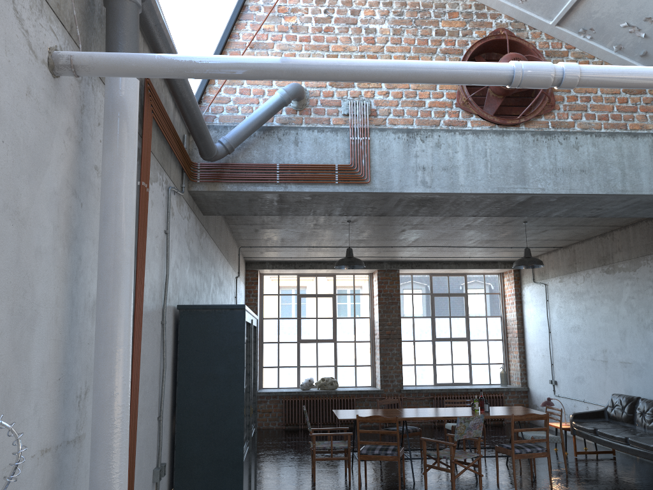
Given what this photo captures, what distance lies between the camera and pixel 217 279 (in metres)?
7.91

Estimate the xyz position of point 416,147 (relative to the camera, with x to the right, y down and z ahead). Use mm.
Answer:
(900, -983, 5682)

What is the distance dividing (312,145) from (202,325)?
6.82ft

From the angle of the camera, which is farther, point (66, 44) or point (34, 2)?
point (66, 44)

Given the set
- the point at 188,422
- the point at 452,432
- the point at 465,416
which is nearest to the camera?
the point at 188,422

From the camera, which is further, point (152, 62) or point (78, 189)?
point (78, 189)

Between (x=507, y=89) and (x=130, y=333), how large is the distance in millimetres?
4781

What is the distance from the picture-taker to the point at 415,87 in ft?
19.4

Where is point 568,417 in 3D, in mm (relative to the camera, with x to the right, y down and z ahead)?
(5022, 3580, 11736)

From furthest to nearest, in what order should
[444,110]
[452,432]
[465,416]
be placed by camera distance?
[452,432] → [465,416] → [444,110]

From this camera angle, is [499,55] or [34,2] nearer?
[34,2]

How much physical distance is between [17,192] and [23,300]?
1.25ft

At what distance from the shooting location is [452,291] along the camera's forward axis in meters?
14.8

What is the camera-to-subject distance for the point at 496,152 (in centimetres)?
573

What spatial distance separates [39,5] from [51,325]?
48.6 inches

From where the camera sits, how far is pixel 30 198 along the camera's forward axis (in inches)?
81.6

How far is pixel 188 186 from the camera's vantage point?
17.9ft

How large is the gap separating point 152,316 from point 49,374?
1.76 m

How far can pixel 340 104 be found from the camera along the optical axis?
229 inches

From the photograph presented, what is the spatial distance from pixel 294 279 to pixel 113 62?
12.4 meters

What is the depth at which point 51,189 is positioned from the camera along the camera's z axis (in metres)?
2.26

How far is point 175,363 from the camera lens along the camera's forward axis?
191 inches

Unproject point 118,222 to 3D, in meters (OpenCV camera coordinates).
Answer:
(-0.88, -0.09, 2.39)
